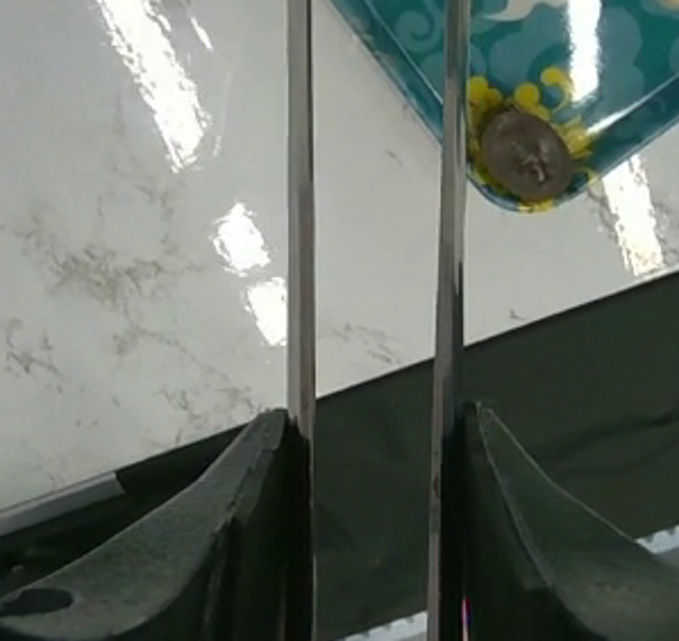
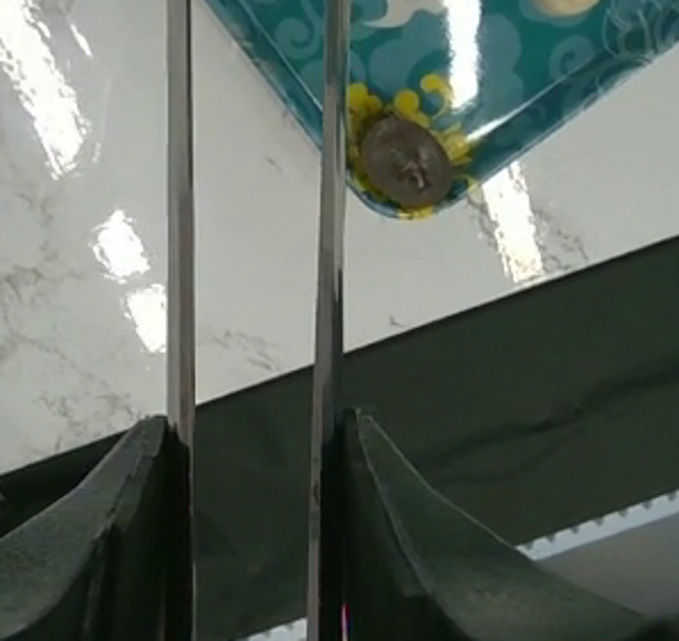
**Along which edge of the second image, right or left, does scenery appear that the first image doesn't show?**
right

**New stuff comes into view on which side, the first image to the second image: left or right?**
right

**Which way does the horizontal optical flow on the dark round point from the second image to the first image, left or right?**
right

